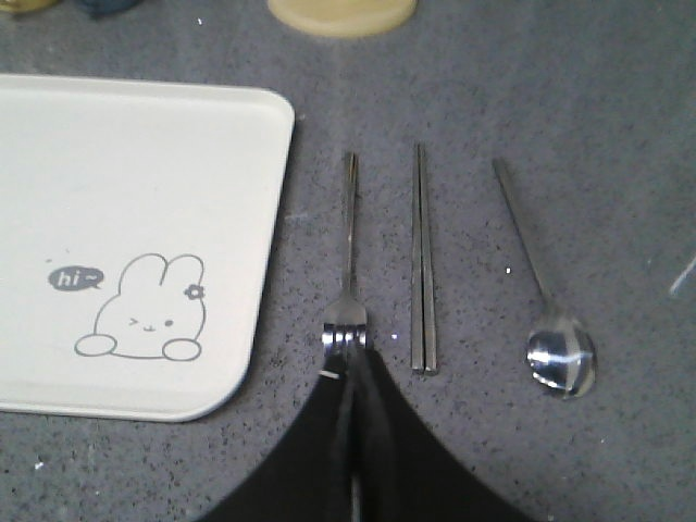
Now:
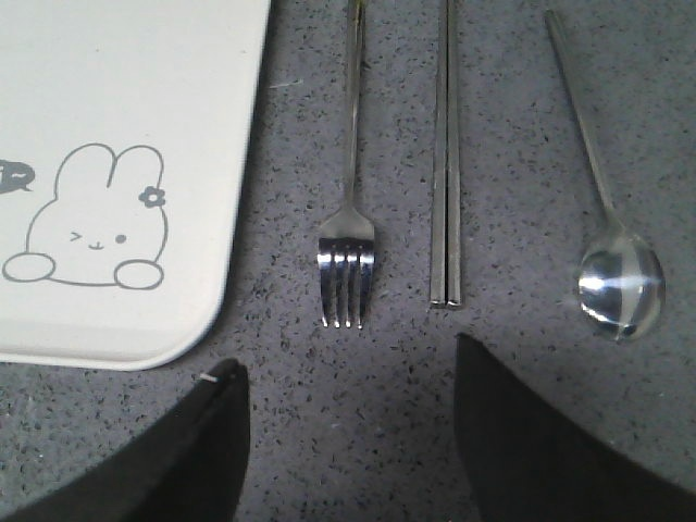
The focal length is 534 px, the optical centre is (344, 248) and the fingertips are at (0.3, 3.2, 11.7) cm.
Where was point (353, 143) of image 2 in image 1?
[349, 250]
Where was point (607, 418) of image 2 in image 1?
[558, 459]
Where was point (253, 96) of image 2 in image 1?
[274, 217]
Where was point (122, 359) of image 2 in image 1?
[167, 414]
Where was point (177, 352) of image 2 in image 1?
[211, 408]
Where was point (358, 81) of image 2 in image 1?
[353, 207]
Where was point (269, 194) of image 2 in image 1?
[284, 288]
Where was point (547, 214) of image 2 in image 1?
[501, 303]
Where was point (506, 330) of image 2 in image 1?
[473, 390]
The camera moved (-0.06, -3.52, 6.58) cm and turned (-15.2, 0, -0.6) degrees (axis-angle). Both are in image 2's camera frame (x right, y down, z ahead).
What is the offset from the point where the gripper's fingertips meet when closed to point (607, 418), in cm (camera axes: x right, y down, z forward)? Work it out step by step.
Match in image 1: (558, 459)
Lens distortion: small
Corrected for the turn = (558, 459) rotated by (15.2, 0, 0.6) degrees = (543, 310)
Disparity in y = 310 - 418 = -108 px
Pixels from centre = 310 - 248 = 62 px
Depth = (focal length × move down - pixels from centre × move ahead) / disparity = (534 × (-3.52) - 62 × 6.58) / (-108) = (-1879.68 - 407.96) / (-108) = -2287.64 / (-108) = 21.2 cm
Right of the camera = (x - centre x) × depth / focal length = (607 - 344) × 21.2 / 534 = 10.4 cm
Down from the camera = (y - centre y) × depth / focal length = (418 - 248) × 21.2 / 534 = 6.7 cm
From the fingertips = (right, down, depth) - fingertips = (10.4, 6.7, 21.2) - (0.3, 3.2, 11.7) = (10.1, 3.5, 9.5) cm
Between the fingers? no
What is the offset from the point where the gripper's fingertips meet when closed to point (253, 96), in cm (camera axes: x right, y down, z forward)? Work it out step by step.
Match in image 1: (274, 217)
Lens distortion: small
Corrected for the turn = (274, 217) rotated by (15.2, 0, 0.6) degrees = (271, 68)
Disparity in y = 68 - 96 = -28 px
Pixels from centre = 68 - 248 = -180 px
Depth = (focal length × move down - pixels from centre × move ahead) / disparity = (534 × (-3.52) - (-180) × 6.58) / (-28) = (-1879.68 - (-1184.4)) / (-28) = -695.28 / (-28) = 24.8 cm
Right of the camera = (x - centre x) × depth / focal length = (253 - 344) × 24.8 / 534 = -4.2 cm
Down from the camera = (y - centre y) × depth / focal length = (96 - 248) × 24.8 / 534 = -7.1 cm
From the fingertips = (right, down, depth) - fingertips = (-4.2, -7.1, 24.8) - (0.3, 3.2, 11.7) = (-4.5, -10.3, 13.1) cm
Between the fingers? no
